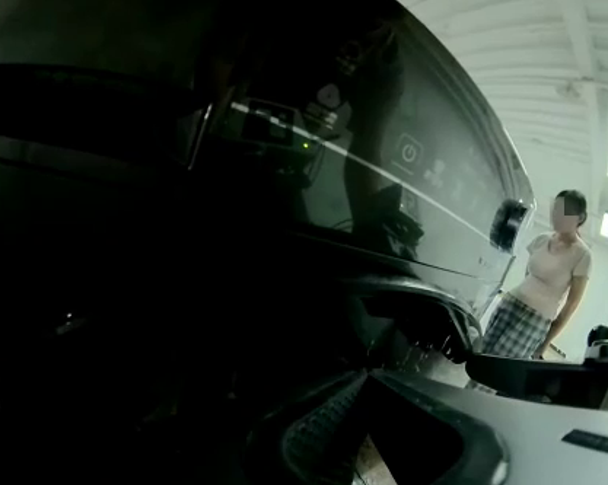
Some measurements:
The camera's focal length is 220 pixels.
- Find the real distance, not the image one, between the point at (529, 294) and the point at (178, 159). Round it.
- 139 cm
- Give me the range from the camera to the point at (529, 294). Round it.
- 73 cm
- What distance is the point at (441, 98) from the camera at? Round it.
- 10 cm
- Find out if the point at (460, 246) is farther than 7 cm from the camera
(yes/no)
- yes
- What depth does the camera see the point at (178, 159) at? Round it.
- 8 cm
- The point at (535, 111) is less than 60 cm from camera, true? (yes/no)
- no
